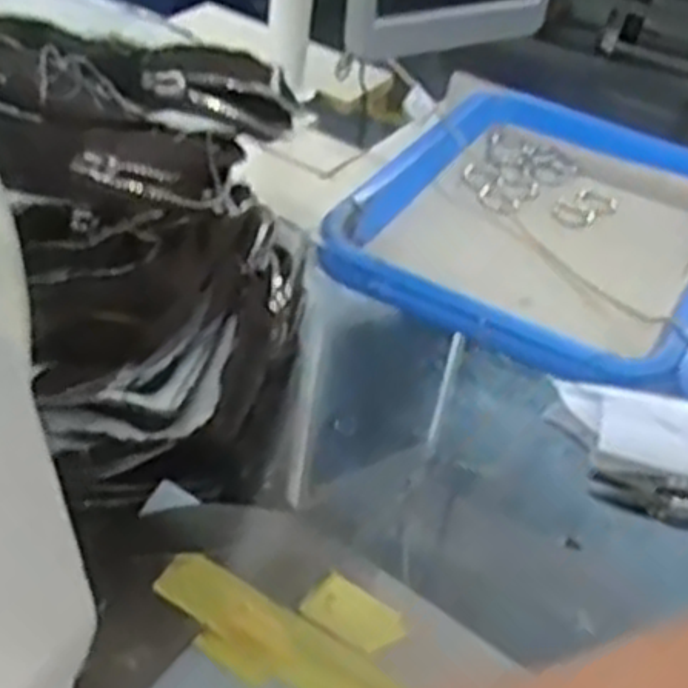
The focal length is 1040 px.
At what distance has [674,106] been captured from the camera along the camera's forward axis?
2.52 metres

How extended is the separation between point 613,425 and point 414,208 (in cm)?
24.9

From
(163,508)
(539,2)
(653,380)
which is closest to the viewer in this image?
(163,508)

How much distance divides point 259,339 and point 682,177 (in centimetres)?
41.5

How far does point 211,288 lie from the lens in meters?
0.45

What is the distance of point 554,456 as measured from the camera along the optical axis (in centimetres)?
49.4

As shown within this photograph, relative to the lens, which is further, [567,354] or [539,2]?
[539,2]

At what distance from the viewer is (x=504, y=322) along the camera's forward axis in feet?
1.86

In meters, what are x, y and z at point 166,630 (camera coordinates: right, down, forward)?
(-0.068, 0.110, 0.395)

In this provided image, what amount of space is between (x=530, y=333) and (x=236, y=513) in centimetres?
20.2

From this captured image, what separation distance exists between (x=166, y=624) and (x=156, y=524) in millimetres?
50

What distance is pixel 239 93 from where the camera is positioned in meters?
0.43

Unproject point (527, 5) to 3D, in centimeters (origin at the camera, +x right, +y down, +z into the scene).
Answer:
(11.5, -21.2, 65.2)

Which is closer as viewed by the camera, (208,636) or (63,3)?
(208,636)

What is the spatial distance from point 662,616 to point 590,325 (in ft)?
0.77

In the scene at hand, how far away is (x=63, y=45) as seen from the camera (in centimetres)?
40.4

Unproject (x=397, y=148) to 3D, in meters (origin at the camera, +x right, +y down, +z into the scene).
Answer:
(0.039, -0.140, 0.744)

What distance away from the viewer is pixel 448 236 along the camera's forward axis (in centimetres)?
68.8

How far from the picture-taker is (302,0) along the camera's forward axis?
76.9cm

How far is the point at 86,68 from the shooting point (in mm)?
396

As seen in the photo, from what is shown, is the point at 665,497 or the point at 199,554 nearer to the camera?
the point at 199,554

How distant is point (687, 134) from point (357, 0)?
86.90 inches

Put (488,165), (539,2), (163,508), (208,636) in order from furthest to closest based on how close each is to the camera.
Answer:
(488,165), (539,2), (163,508), (208,636)
